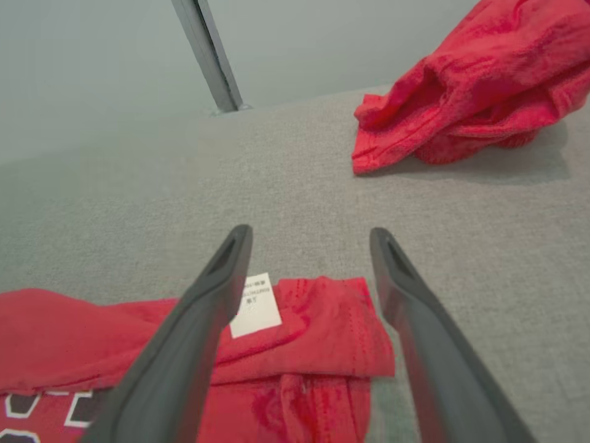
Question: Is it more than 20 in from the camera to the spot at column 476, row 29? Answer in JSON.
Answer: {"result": false}

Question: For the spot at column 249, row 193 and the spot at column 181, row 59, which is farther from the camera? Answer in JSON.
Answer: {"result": "spot at column 181, row 59"}

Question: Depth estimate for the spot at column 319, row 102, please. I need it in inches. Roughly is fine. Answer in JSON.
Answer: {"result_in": 15}

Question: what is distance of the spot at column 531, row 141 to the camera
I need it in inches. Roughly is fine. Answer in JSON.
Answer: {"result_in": 9}

